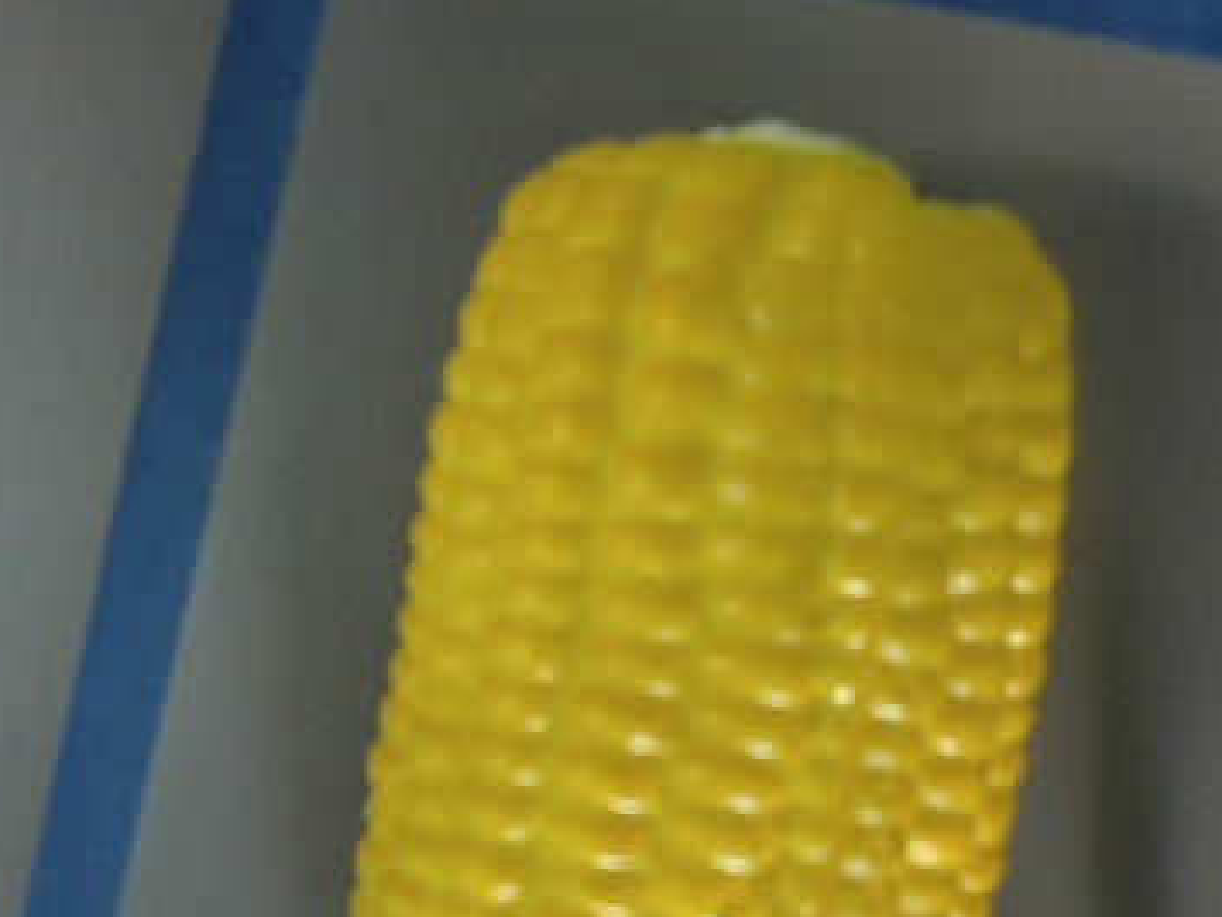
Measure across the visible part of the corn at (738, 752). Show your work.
Physical size: about 5.1 cm
Endpoints: (388, 689), (1013, 802)
Apparent size = sqrt((1013 - 388)^2 + (802 - 689)^2) = 635 px
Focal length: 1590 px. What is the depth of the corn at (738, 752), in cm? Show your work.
Distance from the camera = focal length * physical size / apparent size = 1590 * 5.1 / 635 = 12.8 cm
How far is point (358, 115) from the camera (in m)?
0.16
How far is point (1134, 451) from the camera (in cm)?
15.4
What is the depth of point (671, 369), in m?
0.12
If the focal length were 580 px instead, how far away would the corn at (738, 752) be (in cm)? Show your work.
Distance from the camera = focal length * physical size / apparent size = 580 * 5.1 / 635 = 4.7 cm
